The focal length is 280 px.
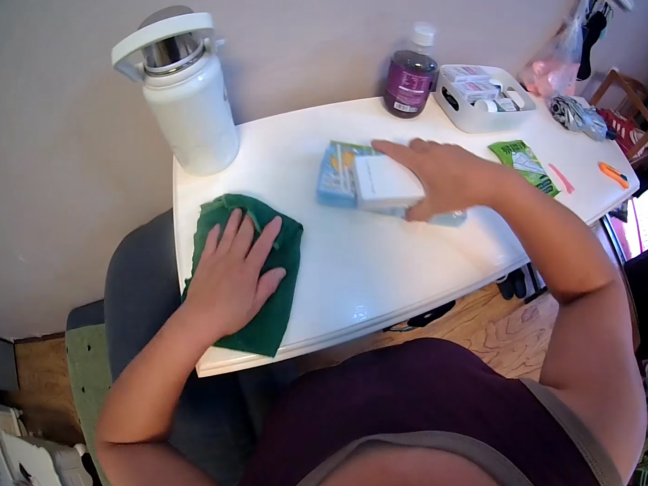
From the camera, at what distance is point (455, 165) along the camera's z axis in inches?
10.69

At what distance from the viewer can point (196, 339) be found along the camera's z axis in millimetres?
259

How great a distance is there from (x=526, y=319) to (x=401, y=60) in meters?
1.735

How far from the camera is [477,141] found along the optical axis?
438 mm

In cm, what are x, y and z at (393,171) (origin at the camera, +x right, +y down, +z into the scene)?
(8.1, -8.4, 32.0)

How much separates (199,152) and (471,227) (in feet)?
1.323

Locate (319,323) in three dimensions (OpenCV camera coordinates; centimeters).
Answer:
(-0.6, 9.3, 31.8)

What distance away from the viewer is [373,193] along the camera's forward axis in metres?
0.311

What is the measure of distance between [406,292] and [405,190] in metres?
0.123

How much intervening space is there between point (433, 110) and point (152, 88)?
46.0 centimetres

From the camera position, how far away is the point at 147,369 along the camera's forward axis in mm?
234

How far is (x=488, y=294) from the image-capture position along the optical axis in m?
1.528

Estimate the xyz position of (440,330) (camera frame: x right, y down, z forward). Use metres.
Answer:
(0.624, 0.481, 1.393)

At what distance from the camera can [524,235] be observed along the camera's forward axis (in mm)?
258

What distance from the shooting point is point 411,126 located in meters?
0.437

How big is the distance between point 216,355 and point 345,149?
0.310 m

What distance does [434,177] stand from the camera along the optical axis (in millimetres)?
290

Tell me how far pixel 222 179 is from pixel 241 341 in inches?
9.04
